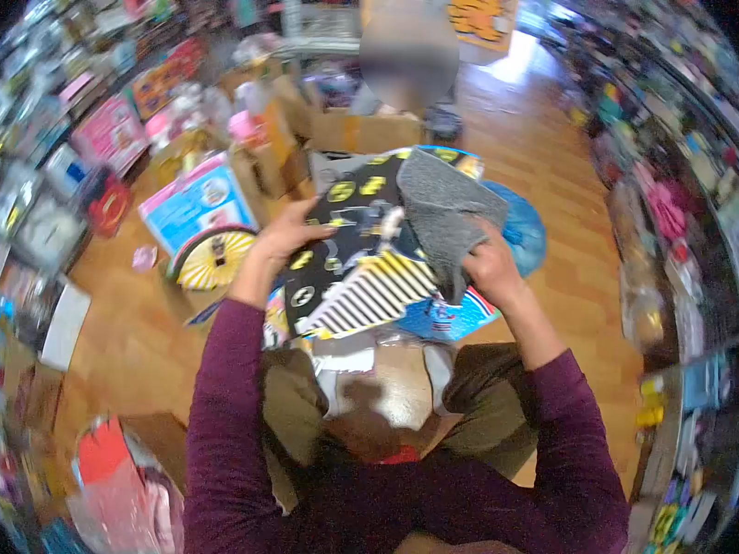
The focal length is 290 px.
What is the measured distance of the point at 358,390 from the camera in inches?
30.80

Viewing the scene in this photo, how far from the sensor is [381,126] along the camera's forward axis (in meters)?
0.85

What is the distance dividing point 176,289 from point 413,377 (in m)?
0.82

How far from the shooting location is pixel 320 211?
0.39m

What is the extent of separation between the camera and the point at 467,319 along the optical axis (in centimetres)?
84.8

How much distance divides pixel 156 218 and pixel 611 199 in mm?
1896

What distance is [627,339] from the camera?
77.4 cm

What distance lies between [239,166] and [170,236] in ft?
1.04

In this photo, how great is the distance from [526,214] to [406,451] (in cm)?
88.9

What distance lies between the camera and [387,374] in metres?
0.81

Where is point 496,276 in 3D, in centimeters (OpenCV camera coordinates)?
(16.2, 0.0, 33.7)

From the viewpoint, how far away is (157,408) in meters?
0.77

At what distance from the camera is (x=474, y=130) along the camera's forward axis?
50.84 inches

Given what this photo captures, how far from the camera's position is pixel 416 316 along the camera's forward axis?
87.8 cm

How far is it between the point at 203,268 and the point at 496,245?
87.2 centimetres

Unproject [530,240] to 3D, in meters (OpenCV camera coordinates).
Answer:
(0.556, -0.128, 0.861)

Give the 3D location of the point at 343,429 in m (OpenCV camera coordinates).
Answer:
(-0.072, 0.427, 0.709)
